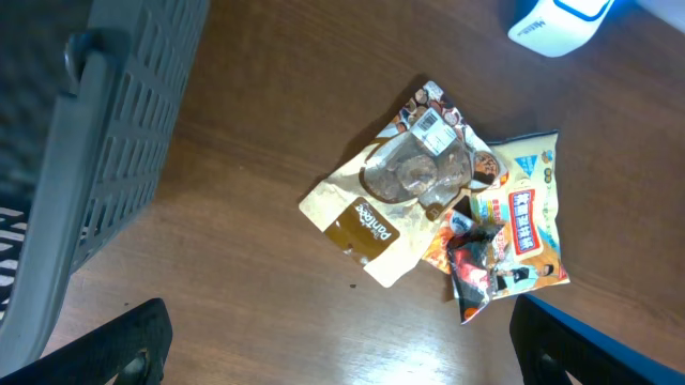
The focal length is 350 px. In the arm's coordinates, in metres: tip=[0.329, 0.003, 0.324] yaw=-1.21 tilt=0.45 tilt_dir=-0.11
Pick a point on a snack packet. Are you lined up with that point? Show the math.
Snack packet: at (377, 204)
Spot straight below the gripper: (284, 203)
Offset right in the picture ≈ 0.108 m
Offset up in the picture ≈ 0.000 m
Picture right, in the arm's axes = (cos(yaw), sin(yaw)) = (cos(-1.21), sin(-1.21)) = (0.353, -0.936)
Picture up, in the arm's axes = (-sin(yaw), cos(yaw)) = (0.936, 0.353)
Move = offset right × picture right + offset up × picture up = 0.108 × (0.353, -0.936) + 0.000 × (0.936, 0.353) = (0.038, -0.101) m
New position = tip + move = (0.329, 0.003) + (0.038, -0.101) = (0.367, -0.098) m
Length of the move = √(0.038² + (-0.101)²) = 0.108 m
Lined up (within 0.02 m)? 0.108 ≥ 0.02, so no
